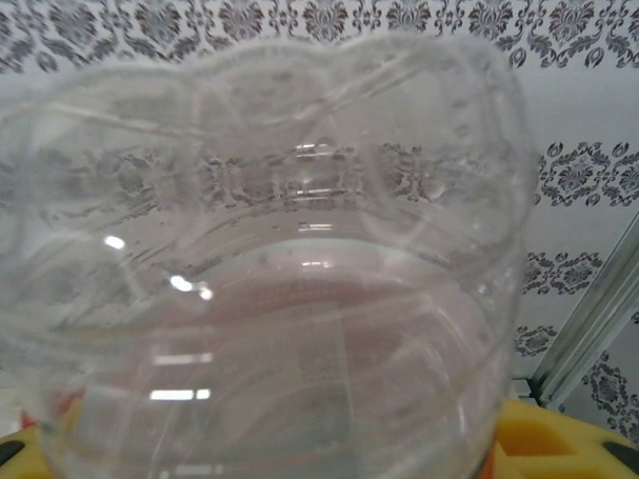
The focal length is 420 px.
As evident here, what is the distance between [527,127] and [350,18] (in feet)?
0.600

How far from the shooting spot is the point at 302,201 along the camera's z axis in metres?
0.396

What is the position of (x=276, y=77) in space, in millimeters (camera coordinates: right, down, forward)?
(-35, -130, 330)

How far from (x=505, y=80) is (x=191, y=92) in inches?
9.98

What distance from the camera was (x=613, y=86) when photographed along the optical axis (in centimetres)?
34.0

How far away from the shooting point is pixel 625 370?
48.9cm

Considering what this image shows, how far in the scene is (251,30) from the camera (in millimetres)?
298

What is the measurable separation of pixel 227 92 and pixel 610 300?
0.484 metres

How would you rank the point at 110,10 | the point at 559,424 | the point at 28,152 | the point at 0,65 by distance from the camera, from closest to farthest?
the point at 559,424 < the point at 110,10 < the point at 0,65 < the point at 28,152

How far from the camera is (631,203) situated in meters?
0.421

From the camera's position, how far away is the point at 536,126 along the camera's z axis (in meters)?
0.362

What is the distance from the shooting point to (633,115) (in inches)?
14.13

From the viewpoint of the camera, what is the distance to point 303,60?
32.1 centimetres

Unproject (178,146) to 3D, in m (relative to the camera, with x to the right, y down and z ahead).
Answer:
(-0.122, -0.080, 0.356)

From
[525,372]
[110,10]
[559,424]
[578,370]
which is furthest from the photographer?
[525,372]

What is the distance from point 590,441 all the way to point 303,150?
1.088 feet

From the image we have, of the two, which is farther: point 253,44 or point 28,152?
point 28,152

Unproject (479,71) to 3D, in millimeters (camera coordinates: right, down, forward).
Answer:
(127, -134, 330)

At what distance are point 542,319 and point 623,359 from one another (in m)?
0.094

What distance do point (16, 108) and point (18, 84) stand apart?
0.075 feet

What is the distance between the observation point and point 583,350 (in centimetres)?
53.9

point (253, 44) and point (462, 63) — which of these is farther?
point (462, 63)

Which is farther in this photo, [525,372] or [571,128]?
[525,372]
